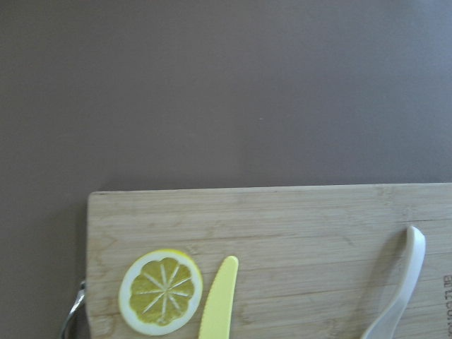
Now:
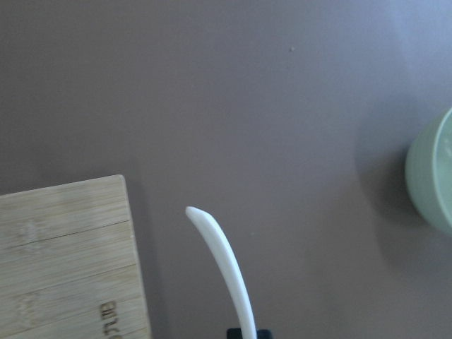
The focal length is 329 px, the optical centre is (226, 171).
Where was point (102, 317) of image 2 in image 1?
[444, 285]
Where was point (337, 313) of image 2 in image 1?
out of view
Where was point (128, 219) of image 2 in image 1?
out of view
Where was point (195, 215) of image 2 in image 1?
out of view
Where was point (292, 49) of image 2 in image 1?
out of view
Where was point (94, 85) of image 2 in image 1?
[438, 111]
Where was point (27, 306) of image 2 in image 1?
[403, 265]
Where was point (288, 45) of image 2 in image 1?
out of view
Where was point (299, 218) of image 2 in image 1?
out of view
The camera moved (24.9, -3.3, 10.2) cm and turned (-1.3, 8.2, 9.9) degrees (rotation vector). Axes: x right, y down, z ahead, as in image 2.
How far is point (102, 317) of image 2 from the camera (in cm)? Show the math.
In image 1: (444, 285)
Lens distortion: small
Without the rotation = (444, 285) rotated by (1.3, -8.2, -9.9) degrees = (395, 236)
Disparity in x = 395 - 102 = 293 px
Pixels from centre = 395 - 226 = 169 px
Depth = (focal length * move right - pixels from centre * move ahead) / disparity = (329 * 24.9 - 169 * 10.2) / 293 = (8192.1 - 1723.8) / 293 = 6468.3 / 293 = 22.1 cm
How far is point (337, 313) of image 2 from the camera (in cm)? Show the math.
In image 1: out of view, so can't triangulate
Estimated depth: about 30.0 cm
